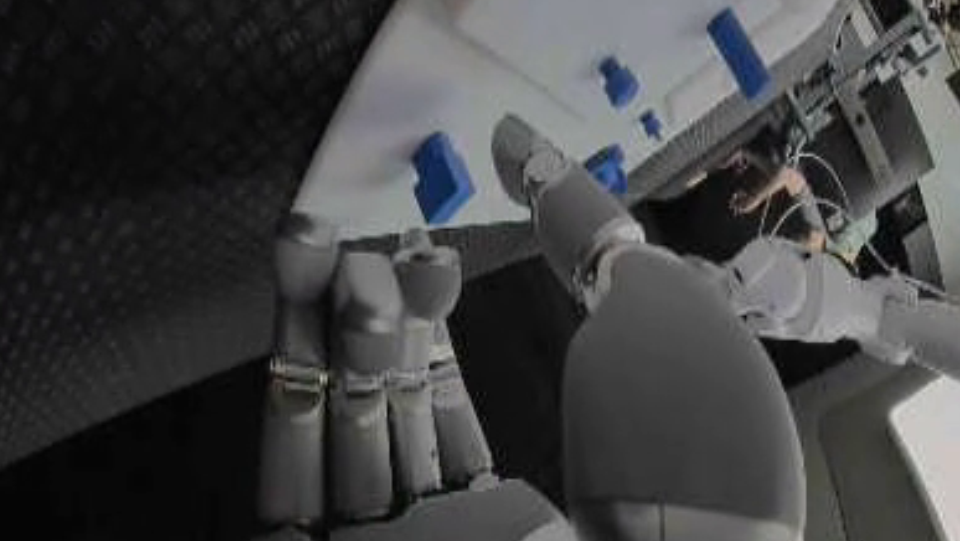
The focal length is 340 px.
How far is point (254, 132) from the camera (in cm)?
7.9
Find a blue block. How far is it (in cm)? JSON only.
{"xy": [445, 182], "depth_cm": 12.0}
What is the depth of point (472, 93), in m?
0.115
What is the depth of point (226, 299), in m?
0.142
